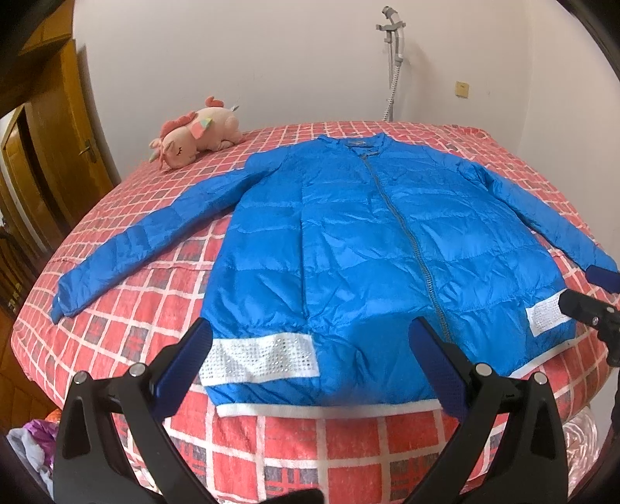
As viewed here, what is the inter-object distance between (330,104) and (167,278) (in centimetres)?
115.1

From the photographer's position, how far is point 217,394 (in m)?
0.15

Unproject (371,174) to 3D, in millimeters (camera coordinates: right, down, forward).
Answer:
(112, -142, 409)

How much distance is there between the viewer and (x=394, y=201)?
1.081 feet

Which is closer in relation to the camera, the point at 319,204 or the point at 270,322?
the point at 270,322

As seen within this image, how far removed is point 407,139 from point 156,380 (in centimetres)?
73.9

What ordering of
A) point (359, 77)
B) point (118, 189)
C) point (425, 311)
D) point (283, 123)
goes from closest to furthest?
point (425, 311) → point (118, 189) → point (359, 77) → point (283, 123)

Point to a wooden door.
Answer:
[58, 136]

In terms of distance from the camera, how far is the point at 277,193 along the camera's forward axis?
0.37 meters

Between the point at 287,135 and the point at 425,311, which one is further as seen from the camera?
the point at 287,135

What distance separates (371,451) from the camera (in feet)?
0.42

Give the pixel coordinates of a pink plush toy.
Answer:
[194, 136]

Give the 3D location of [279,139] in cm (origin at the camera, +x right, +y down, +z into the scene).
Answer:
(-9.2, -34.1, 66.7)

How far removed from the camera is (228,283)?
0.751 ft

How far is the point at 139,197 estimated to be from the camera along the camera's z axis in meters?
0.50

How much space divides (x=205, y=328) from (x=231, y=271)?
0.15 metres

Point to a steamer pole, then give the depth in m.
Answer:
(393, 58), 0.742 m

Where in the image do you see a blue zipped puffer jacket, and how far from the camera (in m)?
[349, 248], 0.256 m

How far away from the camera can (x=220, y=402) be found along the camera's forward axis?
152 mm

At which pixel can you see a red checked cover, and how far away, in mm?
(155,303), 248 mm

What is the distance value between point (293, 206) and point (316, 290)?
153 mm

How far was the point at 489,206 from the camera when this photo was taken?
296 millimetres
